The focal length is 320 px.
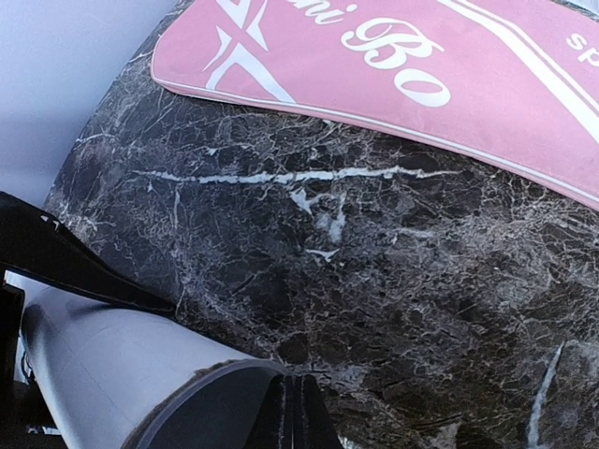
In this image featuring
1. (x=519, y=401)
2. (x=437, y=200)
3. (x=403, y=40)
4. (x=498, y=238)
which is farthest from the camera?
(x=403, y=40)

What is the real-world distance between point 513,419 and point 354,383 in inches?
2.93

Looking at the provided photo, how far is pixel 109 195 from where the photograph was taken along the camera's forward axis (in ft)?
0.974

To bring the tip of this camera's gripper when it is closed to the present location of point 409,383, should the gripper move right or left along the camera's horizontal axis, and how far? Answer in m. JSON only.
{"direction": "right", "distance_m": 0.051}

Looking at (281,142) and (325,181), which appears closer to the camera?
(325,181)

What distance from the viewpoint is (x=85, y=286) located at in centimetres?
9.4

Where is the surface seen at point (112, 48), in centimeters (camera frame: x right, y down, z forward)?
(-31.9, -31.8, 45.3)

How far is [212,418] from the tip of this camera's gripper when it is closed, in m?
0.035

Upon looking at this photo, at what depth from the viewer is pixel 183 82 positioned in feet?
0.915

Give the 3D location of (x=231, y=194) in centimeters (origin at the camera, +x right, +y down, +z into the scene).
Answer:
(-3.9, -2.1, 21.0)

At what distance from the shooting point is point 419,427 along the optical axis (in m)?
0.111

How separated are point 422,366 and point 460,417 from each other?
2.9 cm

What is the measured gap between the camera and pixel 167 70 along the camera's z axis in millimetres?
318

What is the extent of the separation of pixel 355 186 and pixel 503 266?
0.086 metres

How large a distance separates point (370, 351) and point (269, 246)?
0.081 meters

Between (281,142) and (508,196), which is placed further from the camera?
(281,142)

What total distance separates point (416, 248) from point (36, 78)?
0.588 metres

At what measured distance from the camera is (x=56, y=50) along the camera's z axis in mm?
384

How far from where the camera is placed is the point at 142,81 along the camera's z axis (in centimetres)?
37.6

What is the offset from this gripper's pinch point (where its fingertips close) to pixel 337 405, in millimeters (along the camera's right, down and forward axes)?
(21, 31, 38)

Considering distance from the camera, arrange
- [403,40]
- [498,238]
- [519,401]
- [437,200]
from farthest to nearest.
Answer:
[403,40] > [437,200] > [498,238] > [519,401]

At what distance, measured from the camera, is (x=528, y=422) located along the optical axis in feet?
0.294

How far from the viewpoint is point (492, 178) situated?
0.135 meters

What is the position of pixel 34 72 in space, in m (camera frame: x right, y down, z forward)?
(-0.421, -0.251, 0.367)

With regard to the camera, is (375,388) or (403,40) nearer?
(375,388)

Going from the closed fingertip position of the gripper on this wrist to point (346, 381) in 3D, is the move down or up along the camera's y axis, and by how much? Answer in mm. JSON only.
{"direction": "down", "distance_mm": 19}
